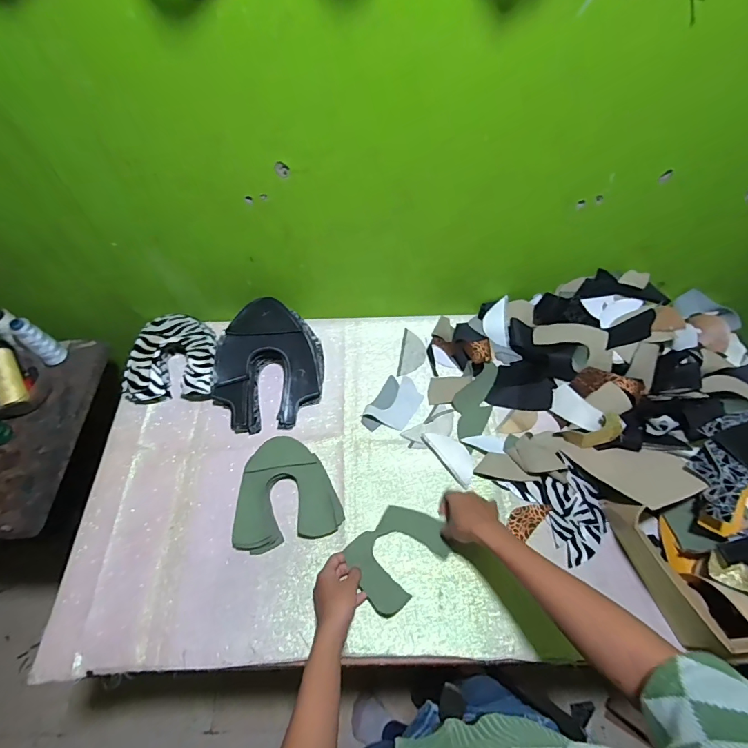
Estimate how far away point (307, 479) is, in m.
0.658
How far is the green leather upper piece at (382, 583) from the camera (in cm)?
63.3
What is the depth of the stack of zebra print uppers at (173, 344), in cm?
78.2
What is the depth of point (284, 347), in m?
0.715
